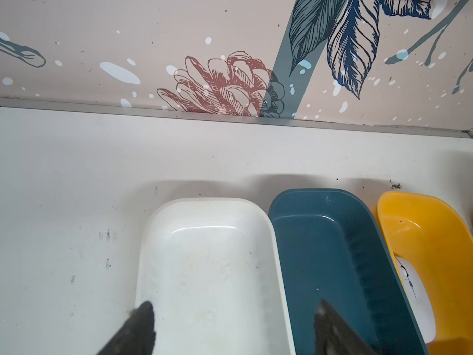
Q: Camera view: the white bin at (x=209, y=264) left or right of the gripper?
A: Left
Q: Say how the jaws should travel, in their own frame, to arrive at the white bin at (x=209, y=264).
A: Left: 0.033 metres / down: 0.154 metres / forward: 0.175 metres
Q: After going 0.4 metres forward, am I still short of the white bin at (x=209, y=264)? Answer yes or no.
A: No
